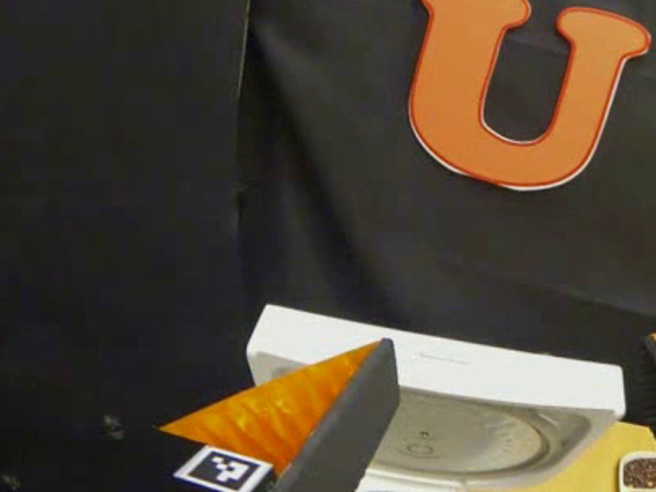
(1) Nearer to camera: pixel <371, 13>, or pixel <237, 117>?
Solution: pixel <371, 13>
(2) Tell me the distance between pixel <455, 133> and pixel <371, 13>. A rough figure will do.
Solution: 232 mm
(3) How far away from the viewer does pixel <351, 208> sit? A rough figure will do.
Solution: 803 mm
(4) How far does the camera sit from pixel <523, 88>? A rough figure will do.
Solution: 611 mm
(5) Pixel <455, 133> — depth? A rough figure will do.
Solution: 685 mm
